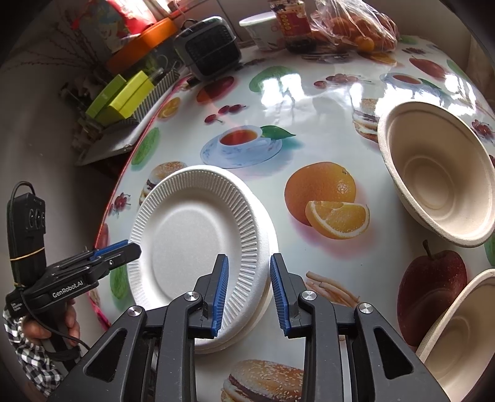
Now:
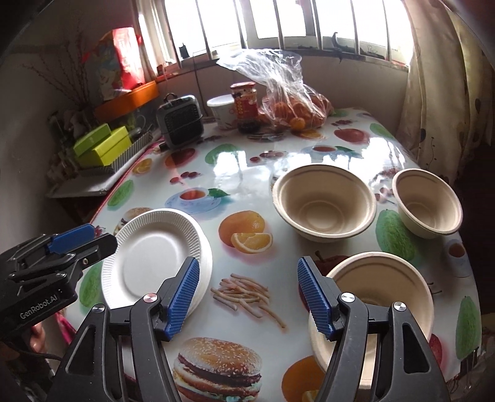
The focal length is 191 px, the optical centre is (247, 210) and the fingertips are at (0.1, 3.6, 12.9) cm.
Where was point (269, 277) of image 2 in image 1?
[363, 280]
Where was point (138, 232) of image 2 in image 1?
[166, 202]
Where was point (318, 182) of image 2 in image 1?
[423, 129]
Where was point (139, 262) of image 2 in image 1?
[169, 248]
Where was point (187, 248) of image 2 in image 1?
[235, 228]
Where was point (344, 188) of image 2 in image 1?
[454, 144]
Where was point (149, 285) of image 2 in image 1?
[182, 281]
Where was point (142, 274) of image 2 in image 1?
[173, 265]
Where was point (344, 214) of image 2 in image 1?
[456, 184]
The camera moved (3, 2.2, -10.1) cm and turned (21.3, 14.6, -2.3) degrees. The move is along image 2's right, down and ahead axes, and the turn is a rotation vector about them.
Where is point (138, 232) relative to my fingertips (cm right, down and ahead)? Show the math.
In image 1: (166, 202)
Lens distortion: too large to triangulate
Depth by eye ≈ 25.9 cm
Right of the camera ≈ -16.8 cm
Down from the camera ≈ 3.4 cm
From the fingertips = (right, down, depth) − fingertips = (-16.8, 3.4, 25.9) − (0.1, 3.6, 12.9) = (-16.9, -0.2, 13.0) cm
Would the fingertips close on that exact spot? no
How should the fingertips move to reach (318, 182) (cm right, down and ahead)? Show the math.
In image 1: (423, 129)
Lens distortion: too large to triangulate
Depth by eye ≈ 26.1 cm
Right of the camera ≈ 10.4 cm
Down from the camera ≈ -4.0 cm
From the fingertips = (right, down, depth) − fingertips = (10.4, -4.0, 26.1) − (0.1, 3.6, 12.9) = (10.3, -7.6, 13.2) cm
Would the fingertips close on that exact spot? no
